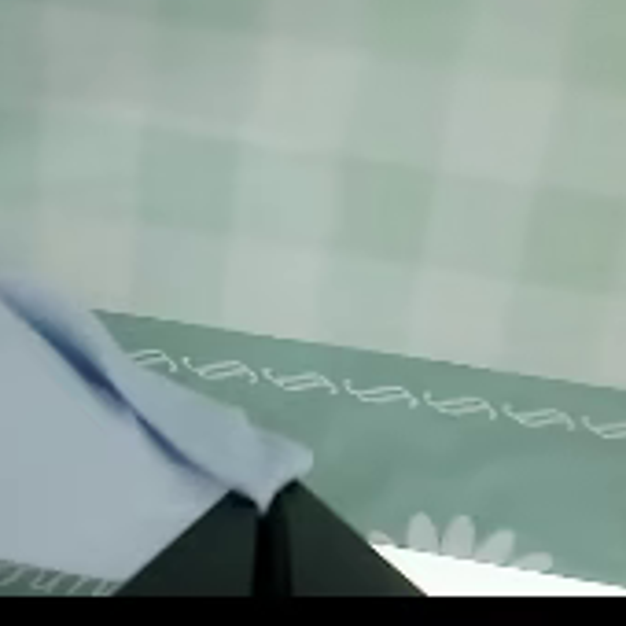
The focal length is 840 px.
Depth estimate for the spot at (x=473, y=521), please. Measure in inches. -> 16 in
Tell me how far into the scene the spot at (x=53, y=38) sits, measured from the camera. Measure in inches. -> 13 in
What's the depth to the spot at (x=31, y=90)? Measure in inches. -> 13 in
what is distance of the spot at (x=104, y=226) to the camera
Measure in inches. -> 14 in
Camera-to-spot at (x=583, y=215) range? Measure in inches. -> 14 in
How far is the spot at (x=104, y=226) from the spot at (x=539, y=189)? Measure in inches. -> 7 in
